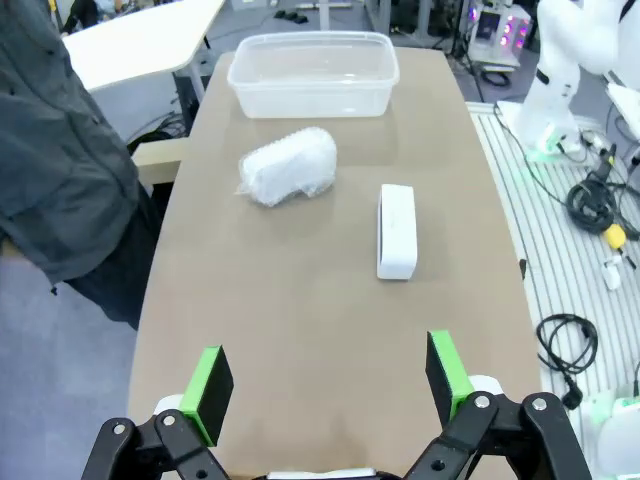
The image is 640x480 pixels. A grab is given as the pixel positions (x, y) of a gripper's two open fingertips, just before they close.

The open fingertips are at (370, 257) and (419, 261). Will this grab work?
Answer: No

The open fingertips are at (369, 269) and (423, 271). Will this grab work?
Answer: No

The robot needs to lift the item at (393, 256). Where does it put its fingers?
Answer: [[372, 230], [418, 233]]

